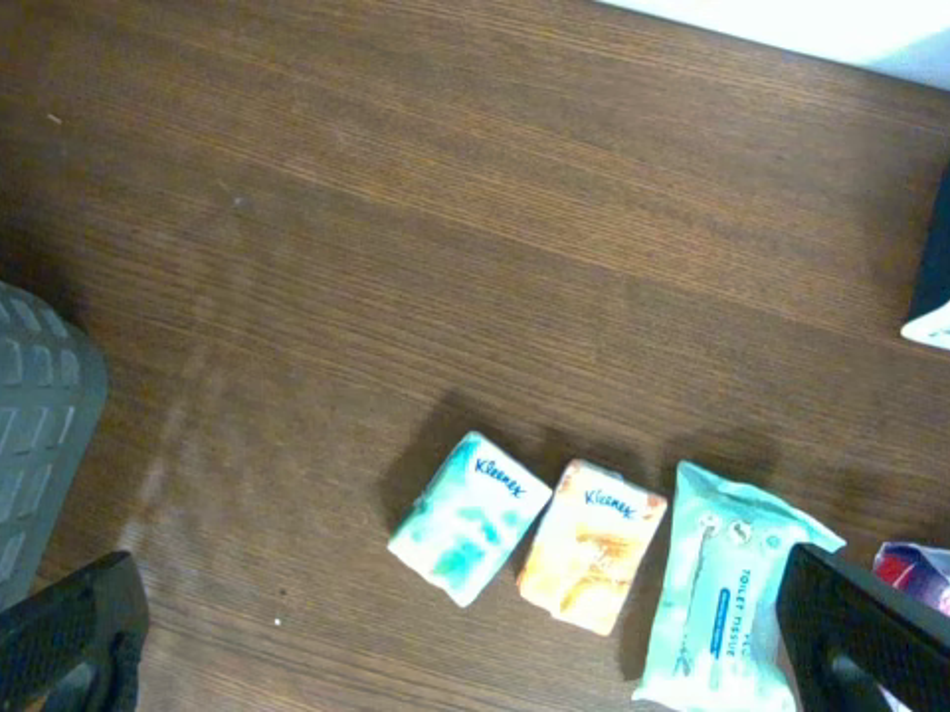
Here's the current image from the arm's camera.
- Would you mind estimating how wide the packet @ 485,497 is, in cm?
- 5.3cm
